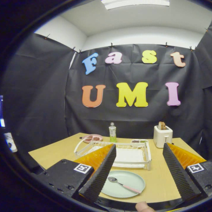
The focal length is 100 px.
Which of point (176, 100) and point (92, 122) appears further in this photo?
point (92, 122)

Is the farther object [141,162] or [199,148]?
[199,148]

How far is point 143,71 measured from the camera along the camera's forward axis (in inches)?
37.90

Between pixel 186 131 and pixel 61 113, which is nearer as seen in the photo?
pixel 186 131

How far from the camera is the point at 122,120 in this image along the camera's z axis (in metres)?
1.011

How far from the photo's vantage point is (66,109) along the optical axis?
1235 millimetres

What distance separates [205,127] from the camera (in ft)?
1.872

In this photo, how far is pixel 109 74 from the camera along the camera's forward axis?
43.42 inches

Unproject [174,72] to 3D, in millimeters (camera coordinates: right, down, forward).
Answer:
(758, -483, 837)

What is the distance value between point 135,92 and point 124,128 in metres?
0.475

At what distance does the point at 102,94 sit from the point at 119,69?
1.305 ft

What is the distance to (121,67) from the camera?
1.057 meters

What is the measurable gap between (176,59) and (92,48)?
126.2cm

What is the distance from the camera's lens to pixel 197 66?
2.207ft

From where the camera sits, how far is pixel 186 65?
0.749 meters

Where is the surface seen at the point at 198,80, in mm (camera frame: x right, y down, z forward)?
(1062, -389, 687)

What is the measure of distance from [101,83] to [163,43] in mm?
1094

